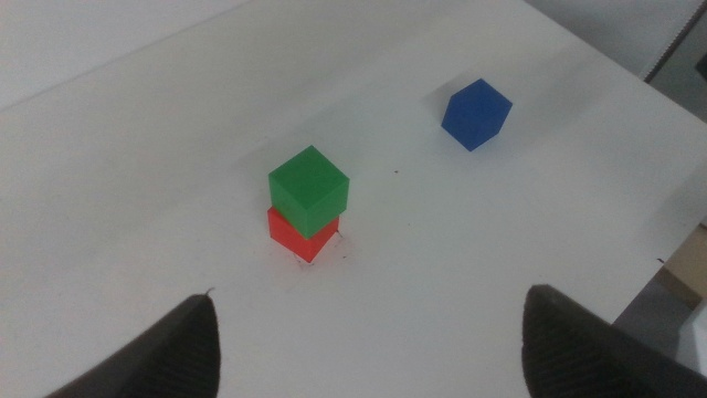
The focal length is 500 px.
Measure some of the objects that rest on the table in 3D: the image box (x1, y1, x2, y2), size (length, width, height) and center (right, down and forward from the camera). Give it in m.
- blue cube: [442, 80, 513, 151]; [0.055, 0.051, 0.052]; [0.137, -0.089, 0.563] m

